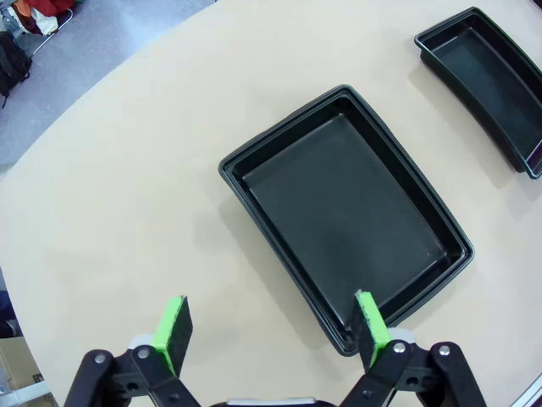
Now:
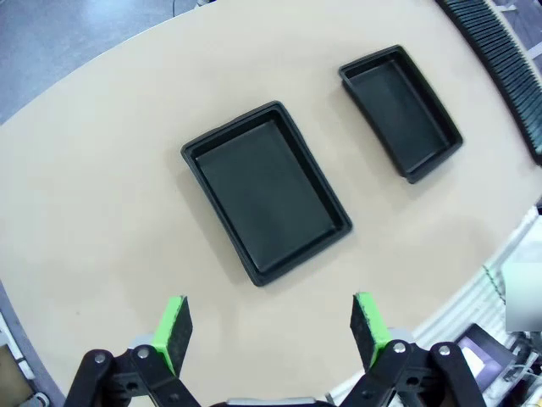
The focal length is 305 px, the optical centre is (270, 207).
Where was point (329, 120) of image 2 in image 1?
[417, 106]
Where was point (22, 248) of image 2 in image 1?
[40, 304]
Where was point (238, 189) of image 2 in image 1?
[306, 214]
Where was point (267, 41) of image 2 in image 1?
[316, 18]
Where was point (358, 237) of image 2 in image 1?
[479, 266]
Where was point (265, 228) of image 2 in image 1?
[350, 267]
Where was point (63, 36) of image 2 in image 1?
[104, 75]
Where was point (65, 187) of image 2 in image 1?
[81, 230]
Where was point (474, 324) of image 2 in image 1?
out of view
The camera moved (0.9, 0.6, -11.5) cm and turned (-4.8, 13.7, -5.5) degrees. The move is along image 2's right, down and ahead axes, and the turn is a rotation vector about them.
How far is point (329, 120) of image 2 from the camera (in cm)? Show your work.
Same point in image 1: (417, 106)
Lens distortion: too large to triangulate
Depth by eye ≈ 40.2 cm
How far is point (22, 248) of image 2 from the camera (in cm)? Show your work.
Same point in image 1: (40, 304)
Lens distortion: too large to triangulate
Depth by eye ≈ 32.6 cm
